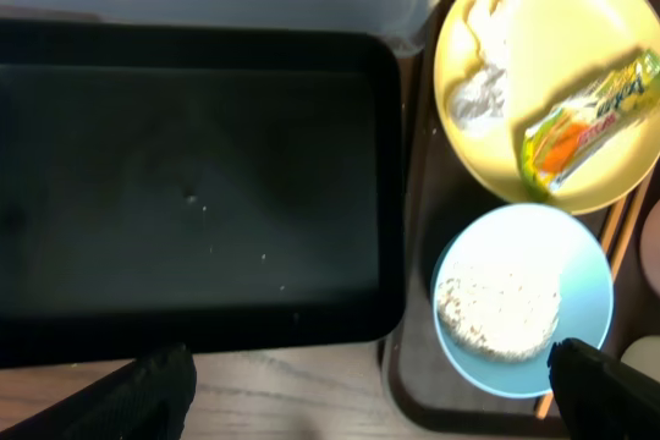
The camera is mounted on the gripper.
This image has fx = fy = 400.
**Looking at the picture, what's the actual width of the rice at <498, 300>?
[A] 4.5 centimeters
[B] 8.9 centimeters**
B

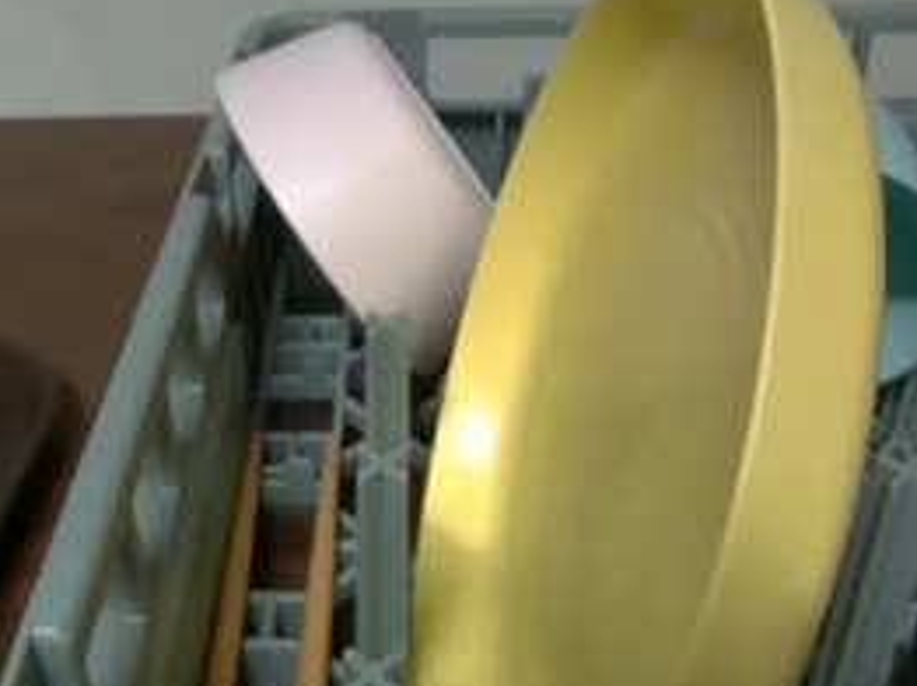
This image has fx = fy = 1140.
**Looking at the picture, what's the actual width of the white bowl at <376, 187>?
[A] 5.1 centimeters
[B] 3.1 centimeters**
A

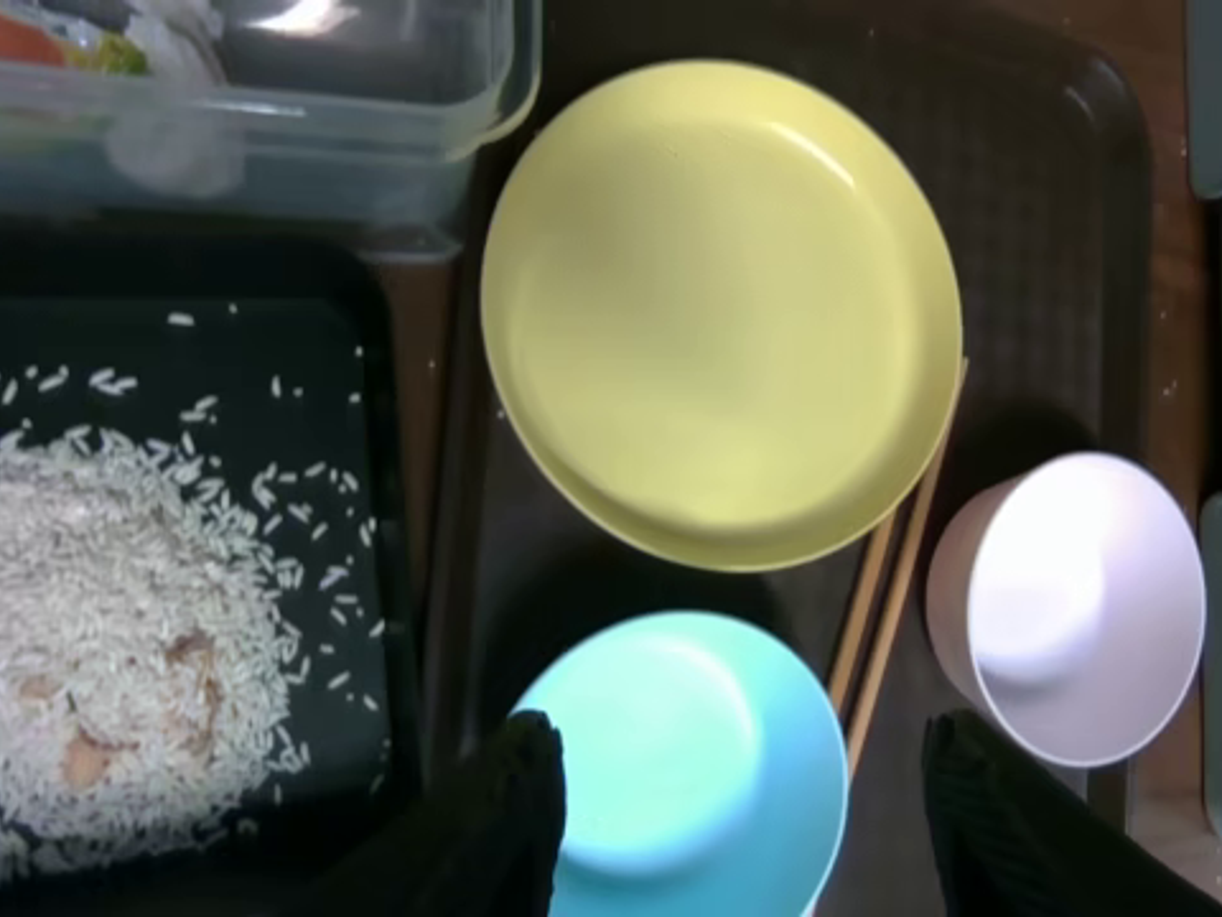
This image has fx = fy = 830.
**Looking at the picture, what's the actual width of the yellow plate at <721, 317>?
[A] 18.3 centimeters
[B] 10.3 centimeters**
A

